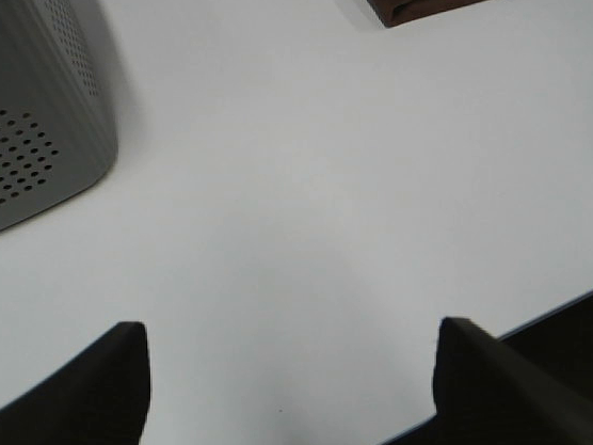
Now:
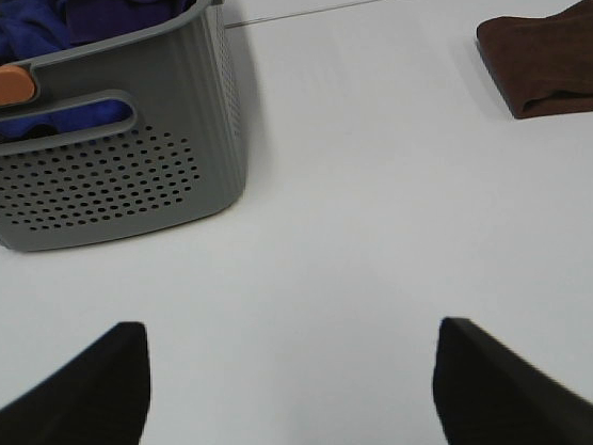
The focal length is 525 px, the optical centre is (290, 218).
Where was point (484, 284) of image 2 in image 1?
[382, 207]
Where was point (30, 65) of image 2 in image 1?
out of view
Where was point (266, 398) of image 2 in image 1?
[185, 373]
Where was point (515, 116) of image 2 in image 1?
[385, 25]
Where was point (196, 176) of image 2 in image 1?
[54, 152]
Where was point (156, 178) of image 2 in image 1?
[5, 164]
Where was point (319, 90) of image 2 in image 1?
[179, 25]
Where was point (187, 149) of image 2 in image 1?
[33, 124]
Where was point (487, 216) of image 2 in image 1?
[375, 136]
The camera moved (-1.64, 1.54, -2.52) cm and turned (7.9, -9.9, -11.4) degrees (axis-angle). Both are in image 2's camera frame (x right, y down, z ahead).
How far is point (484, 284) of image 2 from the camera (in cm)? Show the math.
In image 1: (382, 207)
Lens distortion: small
Without the rotation = (382, 207) rotated by (-7.9, 9.9, 11.4) degrees = (473, 309)
Shift in y = 309 - 284 = 25 px
Pixels from centre = 309 - 218 = 91 px
Depth = (focal length * move down - pixels from centre * move ahead) / shift = (525 * 1.54 - 91 * (-2.52)) / 25 = (808.5 - (-229.32)) / 25 = 1037.82 / 25 = 41.5 cm
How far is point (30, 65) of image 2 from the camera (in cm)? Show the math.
In image 1: out of view, so can't triangulate
Depth by eye ≈ 32.2 cm
